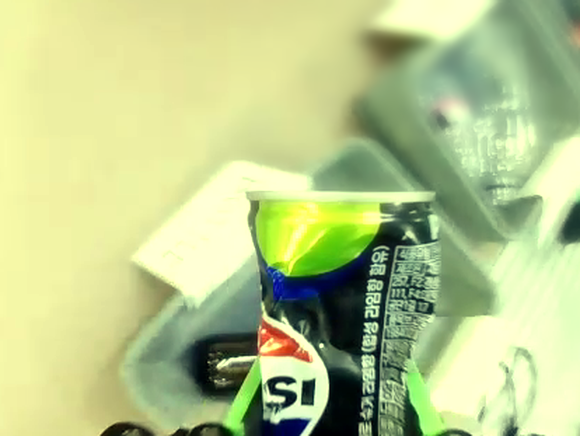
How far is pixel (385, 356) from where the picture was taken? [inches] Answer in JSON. {"result_in": 4.7}
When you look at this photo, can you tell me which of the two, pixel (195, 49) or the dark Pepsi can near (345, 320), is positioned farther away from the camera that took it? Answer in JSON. {"result": "pixel (195, 49)"}
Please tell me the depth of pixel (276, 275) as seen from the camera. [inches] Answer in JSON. {"result_in": 4.7}
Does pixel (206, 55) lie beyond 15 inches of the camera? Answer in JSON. {"result": true}
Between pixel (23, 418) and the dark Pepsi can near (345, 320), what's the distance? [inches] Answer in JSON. {"result_in": 13.2}
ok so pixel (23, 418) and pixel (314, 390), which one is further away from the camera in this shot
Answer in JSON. {"result": "pixel (23, 418)"}
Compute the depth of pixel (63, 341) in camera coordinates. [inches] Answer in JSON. {"result_in": 14.6}
